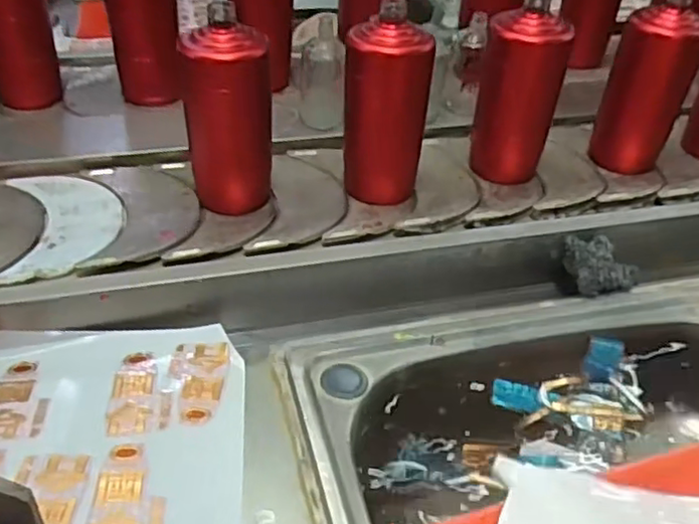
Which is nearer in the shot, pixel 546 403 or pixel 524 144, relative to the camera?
pixel 546 403

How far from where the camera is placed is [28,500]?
35.5 cm

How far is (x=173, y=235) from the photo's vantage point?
645 mm

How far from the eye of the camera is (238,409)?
1.713 ft

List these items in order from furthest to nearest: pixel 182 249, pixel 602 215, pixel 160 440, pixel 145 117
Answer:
pixel 145 117, pixel 602 215, pixel 182 249, pixel 160 440

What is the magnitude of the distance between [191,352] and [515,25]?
444 millimetres

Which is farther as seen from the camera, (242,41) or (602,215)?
(602,215)

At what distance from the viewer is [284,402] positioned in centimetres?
52.9

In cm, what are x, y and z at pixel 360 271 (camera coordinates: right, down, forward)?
(1.1, 0.9, 66.5)

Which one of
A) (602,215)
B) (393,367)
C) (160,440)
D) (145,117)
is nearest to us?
(160,440)

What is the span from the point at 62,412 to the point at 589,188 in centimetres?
56.7

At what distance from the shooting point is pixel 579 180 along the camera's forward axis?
76.1 centimetres

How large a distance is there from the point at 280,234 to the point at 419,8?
81.2 cm

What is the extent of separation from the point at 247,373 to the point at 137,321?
0.398 ft

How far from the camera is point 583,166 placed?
2.590 feet

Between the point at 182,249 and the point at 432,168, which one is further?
the point at 432,168

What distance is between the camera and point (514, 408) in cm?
58.7

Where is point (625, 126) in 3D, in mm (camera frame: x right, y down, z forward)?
(306, -151, 760)

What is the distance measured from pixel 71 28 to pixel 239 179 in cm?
63.8

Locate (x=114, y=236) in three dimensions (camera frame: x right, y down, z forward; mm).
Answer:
(-226, -24, 642)

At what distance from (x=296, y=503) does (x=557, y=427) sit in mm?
241

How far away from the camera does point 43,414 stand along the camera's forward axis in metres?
0.504

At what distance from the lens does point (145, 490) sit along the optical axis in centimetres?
45.8
